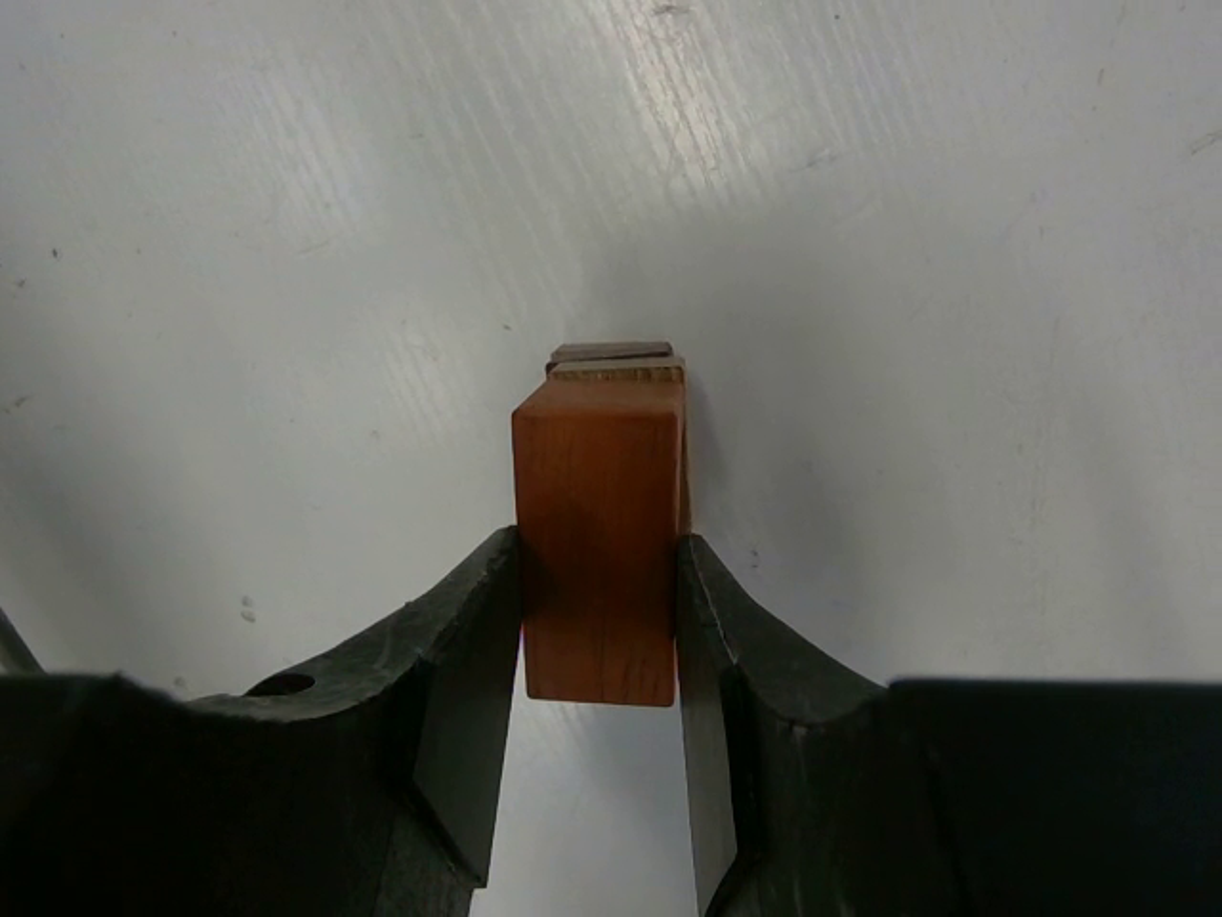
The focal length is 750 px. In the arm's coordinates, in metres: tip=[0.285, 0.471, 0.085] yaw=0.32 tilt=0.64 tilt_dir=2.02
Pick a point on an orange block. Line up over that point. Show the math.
Orange block: pixel (596, 476)
Where the gripper would land: (598, 549)
Gap right in the image ≈ 0.002 m
Gap up in the image ≈ 0.017 m
Image right, in the arm's axes = (cos(yaw), sin(yaw)) = (cos(0.32), sin(0.32)) = (0.949, 0.315)
Image up, in the arm's axes = (-sin(yaw), cos(yaw)) = (-0.315, 0.949)
Move = gap right × image right + gap up × image up = 0.002 × (0.949, 0.315) + 0.017 × (-0.315, 0.949) = (-0.003, 0.017) m
New position = tip + move = (0.285, 0.471) + (-0.003, 0.017) = (0.282, 0.488) m
Distance to move = √((-0.003)² + 0.017²) = 0.017 m
Lined up before the move (within 0.02 m)? 0.017 < 0.02, so yes
